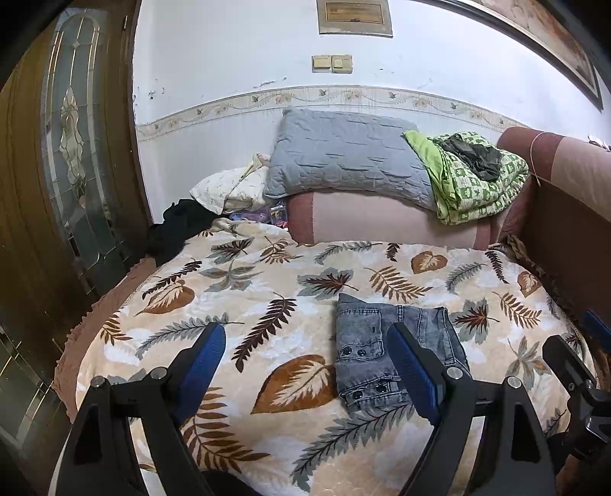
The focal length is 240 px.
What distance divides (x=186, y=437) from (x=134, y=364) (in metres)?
0.203

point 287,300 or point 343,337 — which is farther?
point 287,300

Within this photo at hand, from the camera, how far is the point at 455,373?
66 mm

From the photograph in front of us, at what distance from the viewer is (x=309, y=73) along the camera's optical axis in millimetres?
770

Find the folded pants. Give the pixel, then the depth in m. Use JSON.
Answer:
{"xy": [367, 332], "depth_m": 0.389}

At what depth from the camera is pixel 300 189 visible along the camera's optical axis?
0.785 m

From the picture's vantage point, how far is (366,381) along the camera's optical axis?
0.291 m

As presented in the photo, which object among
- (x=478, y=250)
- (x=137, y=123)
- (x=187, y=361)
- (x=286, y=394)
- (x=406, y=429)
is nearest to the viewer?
(x=187, y=361)

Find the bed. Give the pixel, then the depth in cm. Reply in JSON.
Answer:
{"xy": [160, 290], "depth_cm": 55.8}

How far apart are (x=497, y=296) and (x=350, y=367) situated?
502mm

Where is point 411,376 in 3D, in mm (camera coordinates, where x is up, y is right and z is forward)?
(-45, 42, 78)

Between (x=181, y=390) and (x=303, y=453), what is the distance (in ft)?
0.940

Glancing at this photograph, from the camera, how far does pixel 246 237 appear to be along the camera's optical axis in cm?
78.1

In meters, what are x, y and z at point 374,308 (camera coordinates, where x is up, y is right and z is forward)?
(-0.089, 0.135, 0.436)

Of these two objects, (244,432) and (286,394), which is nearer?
(244,432)

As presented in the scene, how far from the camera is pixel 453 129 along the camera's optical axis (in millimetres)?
779

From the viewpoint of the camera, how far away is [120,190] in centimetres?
89.5

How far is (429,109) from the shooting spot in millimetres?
762

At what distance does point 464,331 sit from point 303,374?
0.363 m
